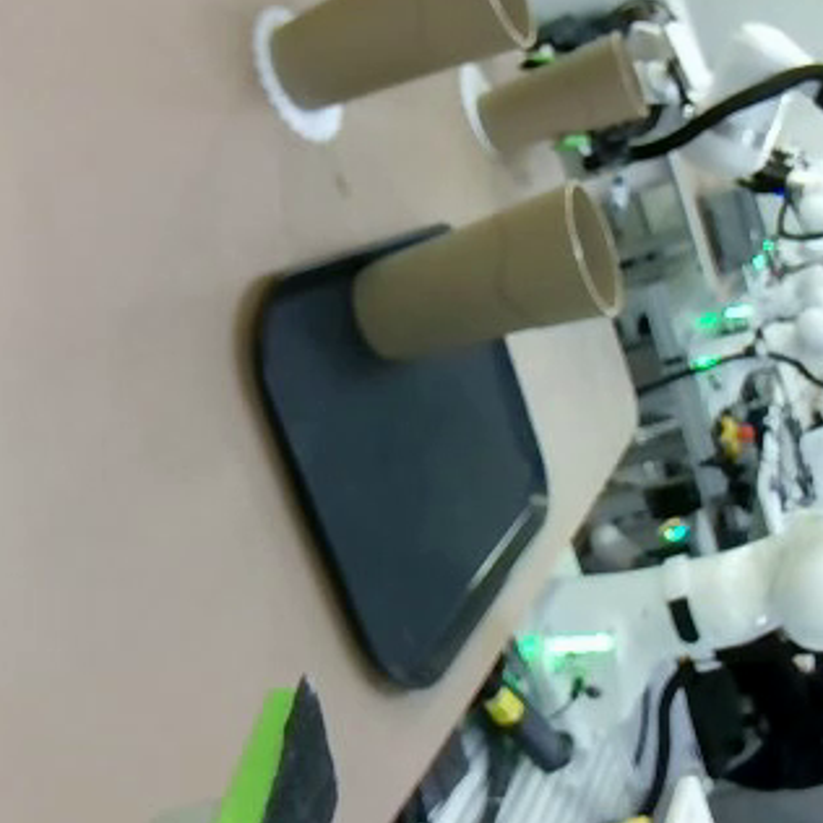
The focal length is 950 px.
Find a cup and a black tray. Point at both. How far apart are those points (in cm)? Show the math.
Cup: pixel (532, 266), depth ≈ 55.6 cm
Black tray: pixel (418, 470), depth ≈ 63.7 cm
Offset in the image plane ≈ 15.0 cm
Depth offset = 63.7 - 55.6 = 8.1 cm
Straight-line distance = √(offset in the image plane² + depth offset²) = √(15.0² + 8.1²) = 17.0 cm
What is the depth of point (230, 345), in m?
0.489
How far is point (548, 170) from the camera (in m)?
1.114
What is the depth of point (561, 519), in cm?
86.0
